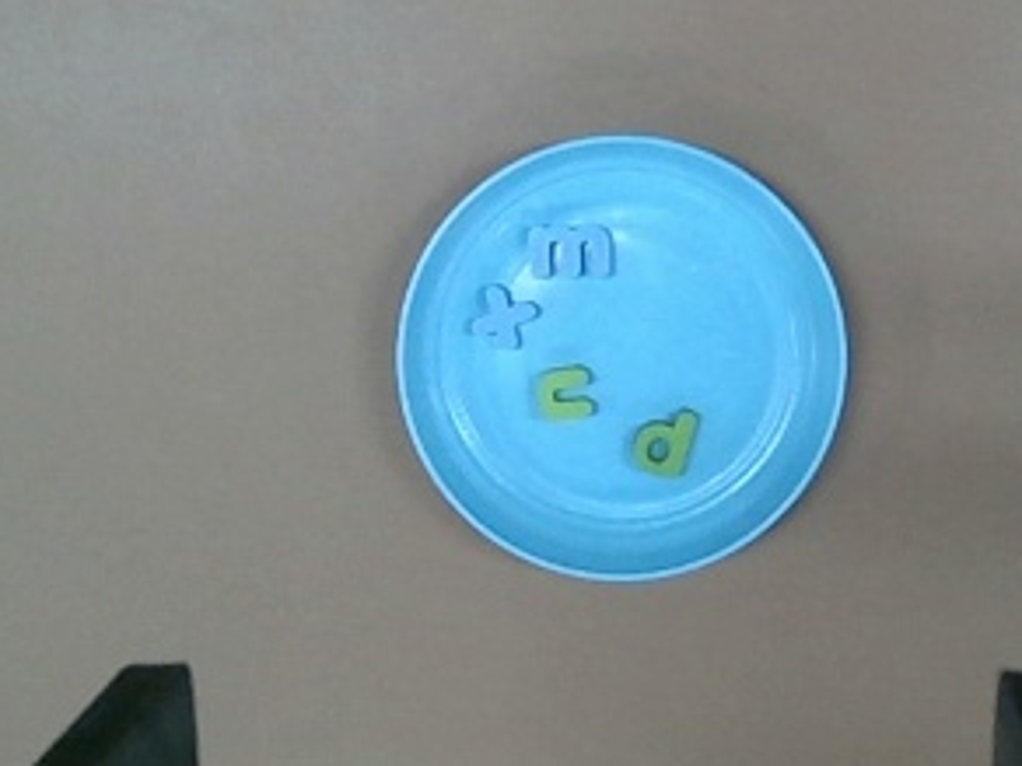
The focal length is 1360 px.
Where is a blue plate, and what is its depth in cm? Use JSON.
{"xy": [624, 334], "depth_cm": 62.2}
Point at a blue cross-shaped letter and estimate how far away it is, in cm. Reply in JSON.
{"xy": [502, 316], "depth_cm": 62.0}
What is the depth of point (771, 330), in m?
0.623
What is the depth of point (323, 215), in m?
0.620
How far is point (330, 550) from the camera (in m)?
0.630
